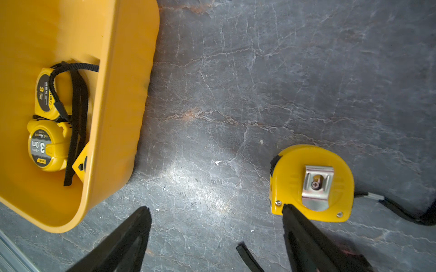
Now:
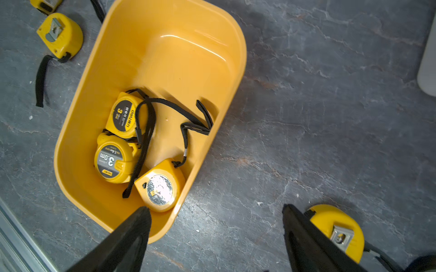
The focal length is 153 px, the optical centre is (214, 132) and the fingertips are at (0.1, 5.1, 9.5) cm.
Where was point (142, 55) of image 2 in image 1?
[58, 21]
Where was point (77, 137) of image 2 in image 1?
[5, 129]
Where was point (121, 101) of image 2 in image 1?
[40, 77]
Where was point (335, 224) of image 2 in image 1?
[306, 164]
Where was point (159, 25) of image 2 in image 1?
out of view
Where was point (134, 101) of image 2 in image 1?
[50, 72]
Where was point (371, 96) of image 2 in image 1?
out of view
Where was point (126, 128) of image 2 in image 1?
[50, 106]
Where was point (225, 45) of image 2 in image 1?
out of view
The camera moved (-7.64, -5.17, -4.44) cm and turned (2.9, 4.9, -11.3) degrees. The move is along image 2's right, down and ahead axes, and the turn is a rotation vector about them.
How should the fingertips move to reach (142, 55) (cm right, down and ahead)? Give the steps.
Same point in image 1: (58, 21)
Lens distortion: small
With the camera's turn undone = (58, 21) rotated by (-2.9, -4.9, 11.3) degrees = (63, -7)
Shift in x = 63 - 142 = -79 px
Pixels from centre = 63 - 214 = -151 px
Depth = (focal length * move right - pixels from centre * move ahead) / shift = (153 * (-7.64) - (-151) * (-4.44)) / (-79) = (-1168.92 - 670.44) / (-79) = -1839.36 / (-79) = 23.3 cm
Right of the camera ~ -11.0 cm
Down from the camera ~ -10.9 cm
From the fingertips = (right, down, depth) - fingertips = (-11.0, -10.9, 23.3) - (0.1, 5.1, 9.5) = (-11.1, -16.0, 13.8) cm
Between the fingers? no
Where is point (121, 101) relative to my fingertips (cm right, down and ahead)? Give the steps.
Same point in image 1: (40, 77)
Lens distortion: small
With the camera's turn undone = (40, 77) rotated by (-2.9, -4.9, 11.3) degrees = (27, 44)
Shift in x = 27 - 121 = -94 px
Pixels from centre = 27 - 214 = -187 px
Depth = (focal length * move right - pixels from centre * move ahead) / shift = (153 * (-7.64) - (-187) * (-4.44)) / (-94) = (-1168.92 - 830.28) / (-94) = -1999.2 / (-94) = 21.3 cm
Right of the camera ~ -13.0 cm
Down from the camera ~ -4.0 cm
From the fingertips = (right, down, depth) - fingertips = (-13.0, -4.0, 21.3) - (0.1, 5.1, 9.5) = (-13.1, -9.1, 11.8) cm
Between the fingers? no
